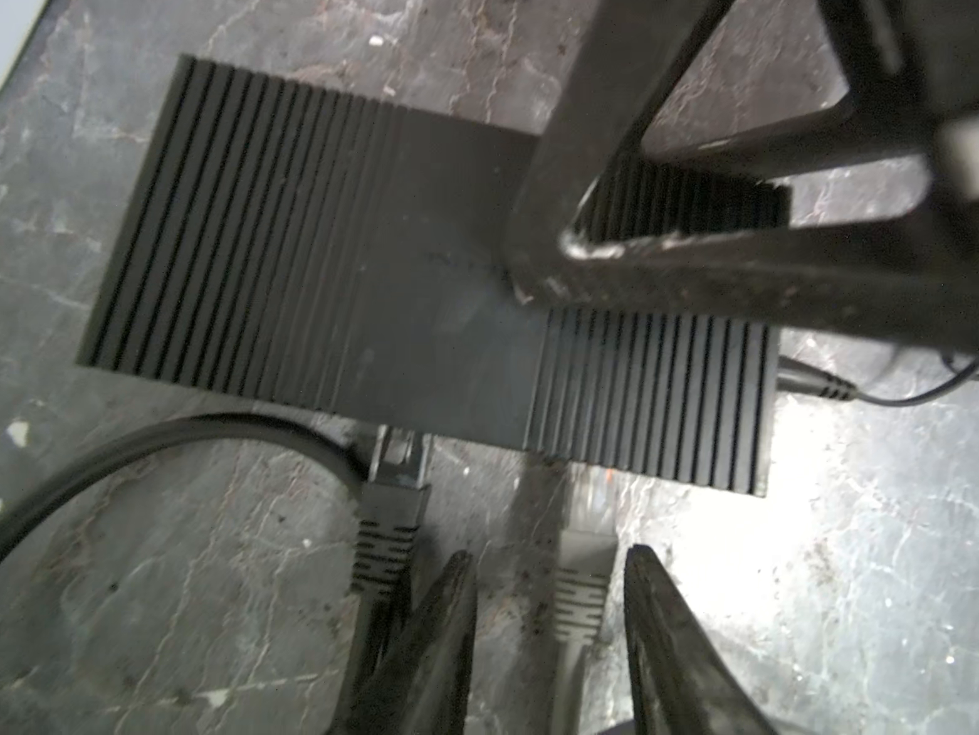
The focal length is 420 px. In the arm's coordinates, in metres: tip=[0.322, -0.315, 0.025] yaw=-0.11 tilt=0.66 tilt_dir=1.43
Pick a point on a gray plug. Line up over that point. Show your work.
Gray plug: at (583, 555)
Spot straight below the gripper: (544, 564)
Gap right in the picture ≈ 0.009 m
Gap up in the picture ≈ 0.005 m
Picture right, in the arm's axes = (cos(yaw), sin(yaw)) = (cos(-0.11), sin(-0.11)) = (0.994, -0.110)
Picture up, in the arm's axes = (-sin(yaw), cos(yaw)) = (0.110, 0.994)
Move = gap right × picture right + gap up × picture up = 0.009 × (0.994, -0.110) + 0.005 × (0.110, 0.994) = (0.009, 0.004) m
Goal = tip + move = (0.322, -0.315) + (0.009, 0.004) = (0.331, -0.311) m
Length of the move = √(0.009² + 0.004²) = 0.010 m
Lined up already (within 0.02 m)? 0.010 < 0.02, so yes
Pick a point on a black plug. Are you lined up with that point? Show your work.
Black plug: at (393, 497)
Spot straight below the gripper: (544, 564)
Gap right in the picture ≈ -0.034 m
Gap up in the picture ≈ 0.017 m
Picture right, in the arm's axes = (cos(yaw), sin(yaw)) = (cos(-0.11), sin(-0.11)) = (0.994, -0.110)
Picture up, in the arm's axes = (-sin(yaw), cos(yaw)) = (0.110, 0.994)
Move = gap right × picture right + gap up × picture up = -0.034 × (0.994, -0.110) + 0.017 × (0.110, 0.994) = (-0.032, 0.021) m
Goal = tip + move = (0.322, -0.315) + (-0.032, 0.021) = (0.290, -0.294) m
Length of the move = √((-0.032)² + 0.021²) = 0.038 m
Lined up (within 0.02 m)? 0.038 ≥ 0.02, so no
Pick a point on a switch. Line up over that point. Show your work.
Switch: at (366, 256)
Spot straight below the gripper: (544, 564)
Gap right in the picture ≈ -0.038 m
Gap up in the picture ≈ 0.066 m
Picture right, in the arm's axes = (cos(yaw), sin(yaw)) = (cos(-0.11), sin(-0.11)) = (0.994, -0.110)
Picture up, in the arm's axes = (-sin(yaw), cos(yaw)) = (0.110, 0.994)
Move = gap right × picture right + gap up × picture up = -0.038 × (0.994, -0.110) + 0.066 × (0.110, 0.994) = (-0.031, 0.070) m
Goal = tip + move = (0.322, -0.315) + (-0.031, 0.070) = (0.291, -0.245) m
Length of the move = √((-0.031)² + 0.070²) = 0.077 m
Lined up already (within 0.02 m)? 0.077 ≥ 0.02, so no
